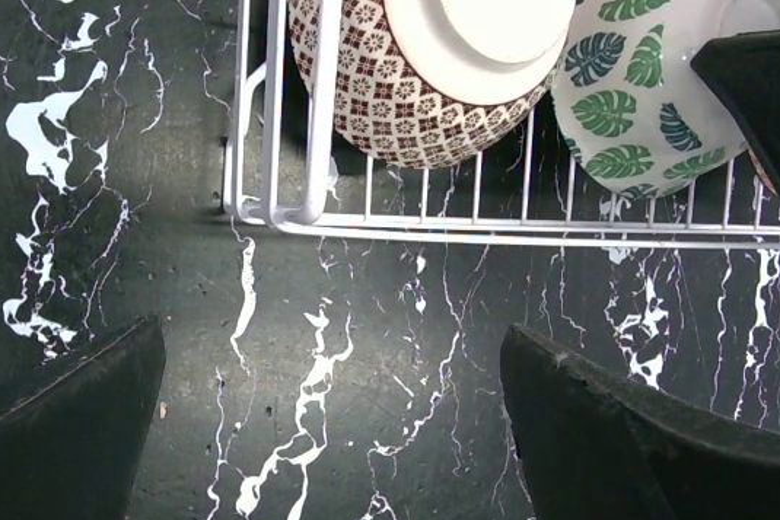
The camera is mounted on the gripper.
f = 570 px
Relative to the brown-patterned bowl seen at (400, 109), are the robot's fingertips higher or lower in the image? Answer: lower
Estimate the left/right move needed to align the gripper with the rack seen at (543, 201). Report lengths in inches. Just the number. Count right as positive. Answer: 4.6
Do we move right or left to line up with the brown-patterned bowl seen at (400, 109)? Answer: right
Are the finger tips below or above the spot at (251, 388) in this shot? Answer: above
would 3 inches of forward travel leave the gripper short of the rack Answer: yes
